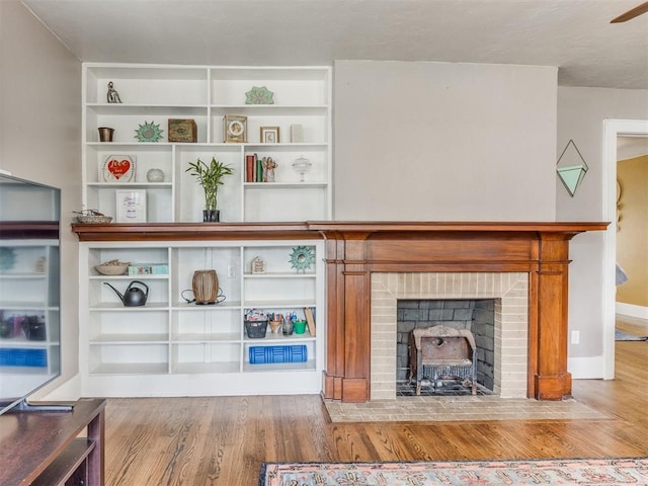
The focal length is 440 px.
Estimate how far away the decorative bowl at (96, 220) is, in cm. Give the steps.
Endpoints: (76, 219), (112, 219)
Actual size ≈ 24.8 cm
Size in pixels = 112 − 76 = 36 px
Distance = focal length × actual size / size in pixels = 440 × 24.8 / 36 = 303.1 cm
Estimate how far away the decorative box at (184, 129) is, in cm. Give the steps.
Endpoints: (167, 130), (197, 130)
Actual size ≈ 22.2 cm
Size in pixels = 197 − 167 = 30 px
Distance = focal length × actual size / size in pixels = 440 × 22.2 / 30 = 325.6 cm
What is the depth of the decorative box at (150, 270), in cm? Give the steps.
Endpoints: (128, 270), (168, 269)
Actual size ≈ 31.1 cm
Size in pixels = √((168 − 128)² + (270 − 269)²) = 40 px
Distance = focal length × actual size / size in pixels = 440 × 31.1 / 40 = 342.1 cm
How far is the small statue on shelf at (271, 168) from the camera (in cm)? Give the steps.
Endpoints: (269, 156), (269, 182)
Actual size ≈ 19.9 cm
Size in pixels = 182 − 156 = 26 px
Distance = focal length × actual size / size in pixels = 440 × 19.9 / 26 = 336.8 cm
